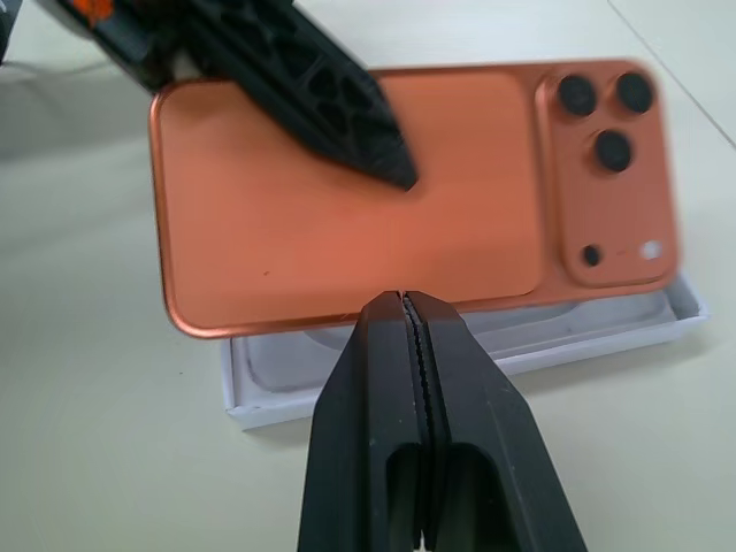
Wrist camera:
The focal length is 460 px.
What's the range from the camera to point column 391, row 337, in centimeters? Just the number.
Answer:
7.4
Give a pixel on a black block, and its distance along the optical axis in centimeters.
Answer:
no black block in this image
